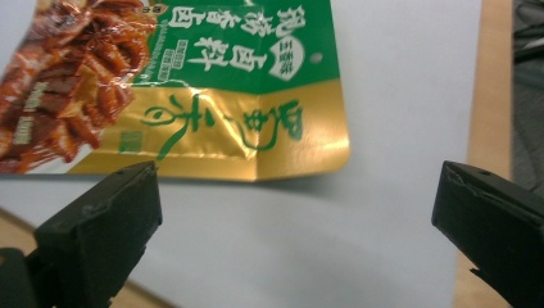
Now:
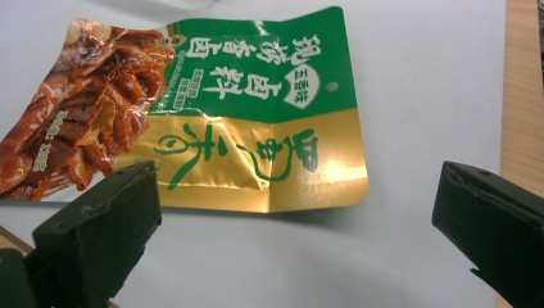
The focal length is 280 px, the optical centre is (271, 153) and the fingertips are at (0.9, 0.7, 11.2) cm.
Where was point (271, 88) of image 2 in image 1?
[256, 60]
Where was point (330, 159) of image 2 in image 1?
[314, 129]
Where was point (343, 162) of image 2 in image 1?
[326, 131]
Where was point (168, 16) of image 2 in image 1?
out of view
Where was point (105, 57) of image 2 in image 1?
[82, 25]
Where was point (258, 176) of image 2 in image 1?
[245, 146]
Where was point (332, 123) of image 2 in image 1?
[316, 94]
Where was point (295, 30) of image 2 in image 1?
[281, 1]
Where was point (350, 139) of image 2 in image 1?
[333, 109]
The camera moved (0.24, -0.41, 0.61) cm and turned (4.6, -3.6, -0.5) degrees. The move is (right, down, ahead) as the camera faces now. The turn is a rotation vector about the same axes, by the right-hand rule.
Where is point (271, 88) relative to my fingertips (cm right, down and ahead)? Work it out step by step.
Same point in image 1: (256, 60)
Lens distortion: small
Corrected for the turn = (256, 60) rotated by (-4.6, 3.6, 0.5) degrees = (274, 84)
Shift in y = 84 − 88 = -4 px, too small to triangulate
Estimated depth ≈ 19.6 cm
Right of the camera = (x − centre x) × depth ÷ focal length = (271 − 271) × 19.6 ÷ 280 = 0.0 cm
Down from the camera = (y − centre y) × depth ÷ focal length = (88 − 153) × 19.6 ÷ 280 = -4.5 cm
Offset = (right, down, depth) − fingertips = (0.0, -4.5, 19.6) − (0.9, 0.7, 11.2) = (-0.9, -5.2, 8.4) cm
Between the fingers? no
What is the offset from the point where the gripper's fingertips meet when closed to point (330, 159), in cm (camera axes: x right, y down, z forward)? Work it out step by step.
Same point in image 1: (314, 129)
Lens distortion: small
Corrected for the turn = (314, 129) rotated by (-4.6, 3.6, 0.5) degrees = (332, 152)
Shift in y = 152 − 159 = -7 px, too small to triangulate
Estimated depth ≈ 15.3 cm
Right of the camera = (x − centre x) × depth ÷ focal length = (330 − 271) × 15.3 ÷ 280 = 3.2 cm
Down from the camera = (y − centre y) × depth ÷ focal length = (159 − 153) × 15.3 ÷ 280 = 0.3 cm
Offset = (right, down, depth) − fingertips = (3.2, 0.3, 15.3) − (0.9, 0.7, 11.2) = (2.3, -0.4, 4.1) cm
Between the fingers? no
